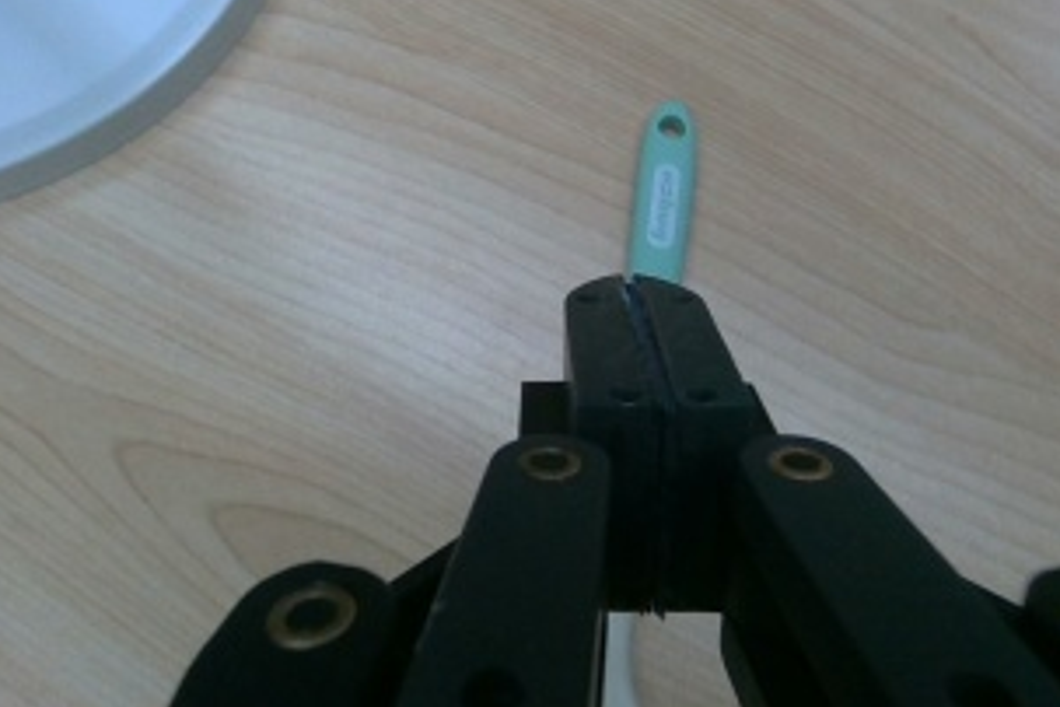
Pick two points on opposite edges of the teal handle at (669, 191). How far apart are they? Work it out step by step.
True size ≈ 1.5 cm
Opposite edges: (639, 188), (695, 194)
Size in pixels = sqrt((695 - 639)^2 + (194 - 188)^2) = 56 px
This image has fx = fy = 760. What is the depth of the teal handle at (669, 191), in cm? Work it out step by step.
Distance = focal length * true size / size in pixels = 760 * 1.5 / 56 = 20.4 cm
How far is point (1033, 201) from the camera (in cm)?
21.5
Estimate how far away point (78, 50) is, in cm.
20.2
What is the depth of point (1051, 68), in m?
0.228
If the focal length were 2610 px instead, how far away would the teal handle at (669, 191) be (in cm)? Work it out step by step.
Distance = focal length * true size / size in pixels = 2610 * 1.5 / 56 = 69.9 cm
